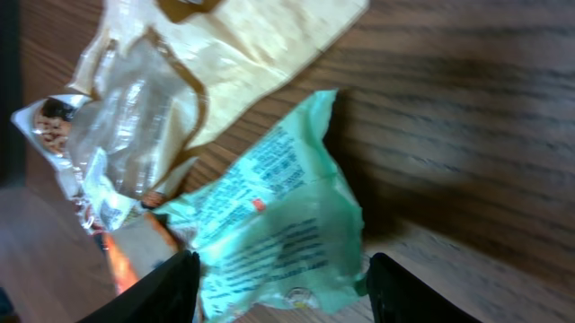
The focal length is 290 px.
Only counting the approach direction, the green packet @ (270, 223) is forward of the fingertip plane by 0.5 in.
